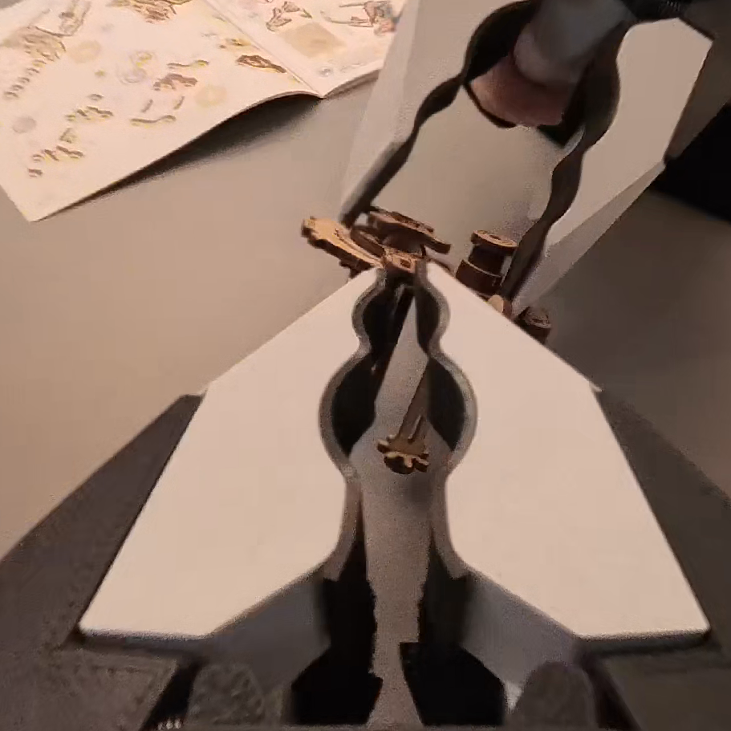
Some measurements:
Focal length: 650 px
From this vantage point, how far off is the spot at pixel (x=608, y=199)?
I'd say 16.9 cm.
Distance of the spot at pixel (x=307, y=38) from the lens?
35.0 cm from the camera.
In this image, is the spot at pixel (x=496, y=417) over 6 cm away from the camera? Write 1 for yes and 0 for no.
1
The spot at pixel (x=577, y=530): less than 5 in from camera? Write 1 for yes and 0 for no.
1
